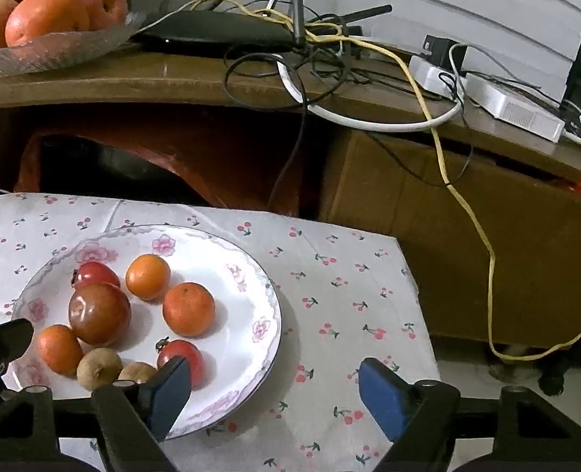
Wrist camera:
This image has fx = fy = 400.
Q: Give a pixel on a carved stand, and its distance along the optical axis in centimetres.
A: There isn't a carved stand in this view.
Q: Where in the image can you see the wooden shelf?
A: 179,82
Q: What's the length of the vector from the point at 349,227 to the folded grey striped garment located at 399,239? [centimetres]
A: There isn't a folded grey striped garment in this view.
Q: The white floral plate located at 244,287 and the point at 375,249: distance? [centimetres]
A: 15.1 centimeters
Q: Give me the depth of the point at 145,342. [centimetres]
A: 25.2 centimeters
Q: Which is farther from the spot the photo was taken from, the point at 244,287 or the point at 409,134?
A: the point at 409,134
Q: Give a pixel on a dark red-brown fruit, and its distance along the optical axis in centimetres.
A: 100,313, 22.4 centimeters
